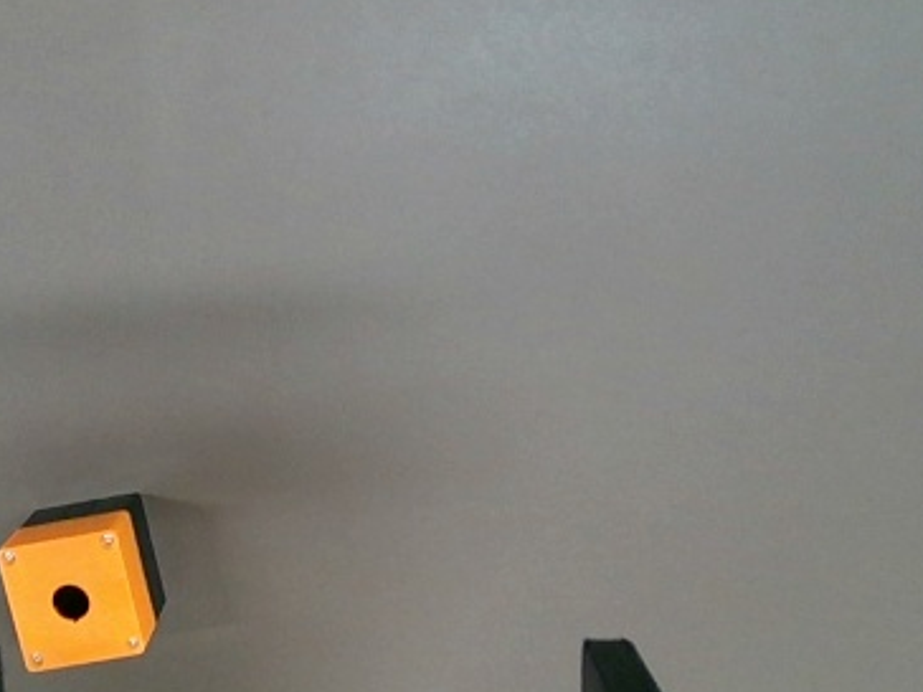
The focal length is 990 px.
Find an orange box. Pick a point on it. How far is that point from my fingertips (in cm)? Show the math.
Where the fingertips would meet: at (293, 657), depth ≈ 16.4 cm
Orange box: at (79, 569), depth ≈ 56.0 cm
Forward = object depth - fingertip depth = 56.0 - 16.4 = 39.6 cm
Right of the fingertips ≈ -14.8 cm
Down from the fingertips ≈ 9.4 cm
Total distance = √(forward² + right² + down²) = √(39.6² + (-14.8)² + 9.4²) = 43.3 cm
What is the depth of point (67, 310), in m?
0.600
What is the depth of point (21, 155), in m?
0.586
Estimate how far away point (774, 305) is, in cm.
59.3
